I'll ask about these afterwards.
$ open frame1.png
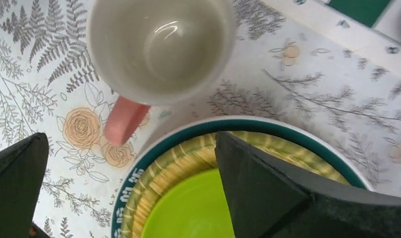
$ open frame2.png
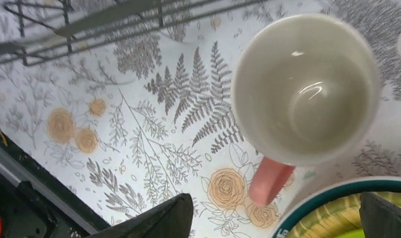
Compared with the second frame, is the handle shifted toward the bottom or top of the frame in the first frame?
top
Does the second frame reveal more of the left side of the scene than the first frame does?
yes
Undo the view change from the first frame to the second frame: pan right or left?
right
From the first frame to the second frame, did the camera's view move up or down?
up
